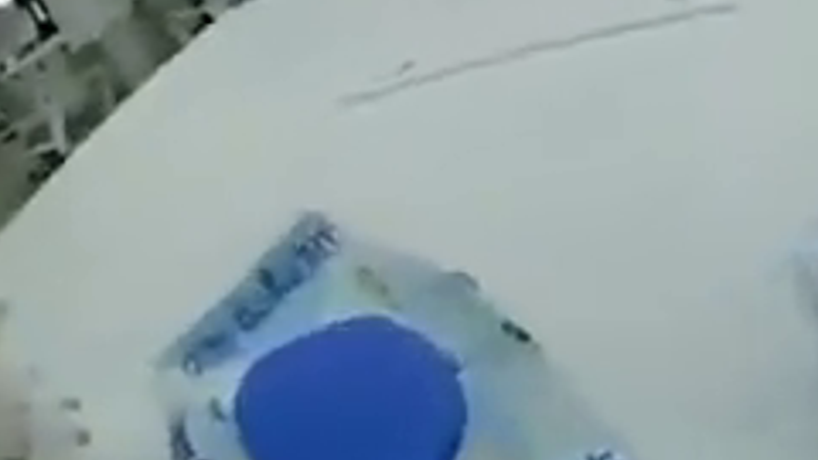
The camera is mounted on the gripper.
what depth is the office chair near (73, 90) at Approximately 328.6 cm.
